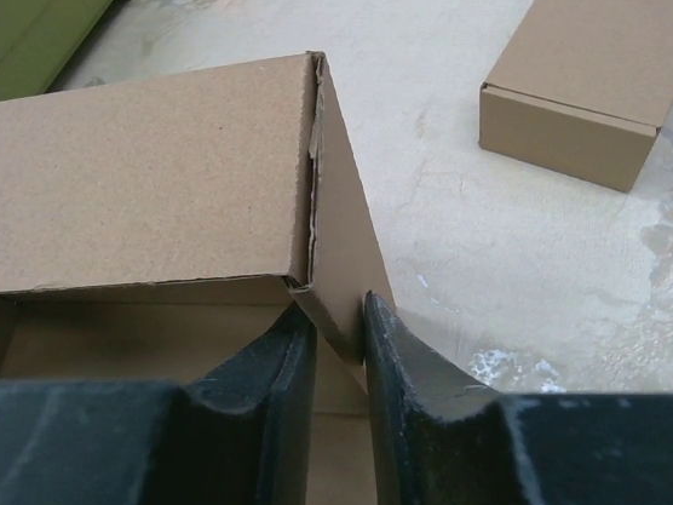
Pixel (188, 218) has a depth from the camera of 3.8 inches.
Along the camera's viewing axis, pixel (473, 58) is 13.5 inches out.
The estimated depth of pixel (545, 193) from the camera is 11.0 inches.
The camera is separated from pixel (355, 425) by 9.5 inches.
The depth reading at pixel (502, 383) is 9.3 inches.
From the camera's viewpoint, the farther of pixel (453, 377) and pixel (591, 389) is pixel (591, 389).
